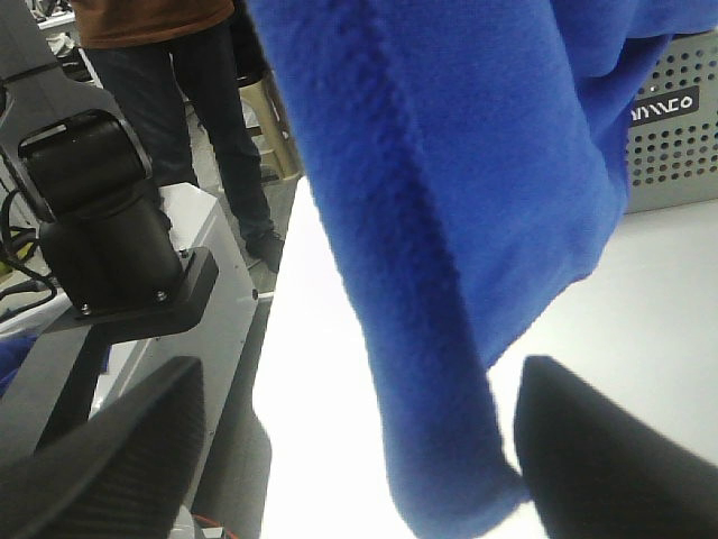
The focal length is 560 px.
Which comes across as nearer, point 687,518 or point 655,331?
point 687,518

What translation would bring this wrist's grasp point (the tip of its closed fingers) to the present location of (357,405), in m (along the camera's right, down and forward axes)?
(-0.002, 0.075, 0.263)

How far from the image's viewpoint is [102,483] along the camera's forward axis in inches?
2.96

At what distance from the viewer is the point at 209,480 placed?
1083 mm

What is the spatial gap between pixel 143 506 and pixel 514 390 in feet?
1.02

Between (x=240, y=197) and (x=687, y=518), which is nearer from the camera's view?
(x=687, y=518)

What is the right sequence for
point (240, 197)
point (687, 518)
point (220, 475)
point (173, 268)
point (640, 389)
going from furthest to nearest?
point (240, 197)
point (220, 475)
point (173, 268)
point (640, 389)
point (687, 518)

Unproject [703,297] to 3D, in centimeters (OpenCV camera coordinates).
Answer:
(23.8, 3.2, 39.1)

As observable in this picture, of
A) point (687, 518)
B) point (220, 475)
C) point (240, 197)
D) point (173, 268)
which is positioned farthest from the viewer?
point (240, 197)

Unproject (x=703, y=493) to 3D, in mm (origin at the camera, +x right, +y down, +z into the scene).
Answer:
(43, 30, 70)

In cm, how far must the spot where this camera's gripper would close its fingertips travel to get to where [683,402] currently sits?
29.0

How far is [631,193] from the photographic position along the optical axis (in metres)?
0.47

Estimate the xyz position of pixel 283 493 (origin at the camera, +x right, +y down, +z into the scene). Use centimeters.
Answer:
(-4.6, 14.7, 34.2)

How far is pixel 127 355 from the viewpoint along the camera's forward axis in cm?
94.7

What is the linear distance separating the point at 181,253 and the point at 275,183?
4.878 feet

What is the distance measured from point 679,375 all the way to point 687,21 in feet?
0.67

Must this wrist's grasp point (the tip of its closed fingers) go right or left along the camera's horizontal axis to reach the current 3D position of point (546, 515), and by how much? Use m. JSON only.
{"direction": "right", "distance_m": 0.035}

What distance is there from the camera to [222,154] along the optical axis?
1492 mm

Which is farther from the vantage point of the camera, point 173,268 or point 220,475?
point 220,475

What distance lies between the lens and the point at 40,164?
36.9 centimetres

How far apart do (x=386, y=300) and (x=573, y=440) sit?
0.04 metres

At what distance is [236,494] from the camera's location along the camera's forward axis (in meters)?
1.04

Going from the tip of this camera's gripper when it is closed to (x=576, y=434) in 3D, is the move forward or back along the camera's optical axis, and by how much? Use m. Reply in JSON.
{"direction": "back", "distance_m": 0.027}

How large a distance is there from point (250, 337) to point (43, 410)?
1033mm

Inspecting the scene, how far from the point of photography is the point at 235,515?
3.319 ft

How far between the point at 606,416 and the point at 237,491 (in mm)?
1081

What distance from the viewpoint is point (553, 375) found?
10.6cm
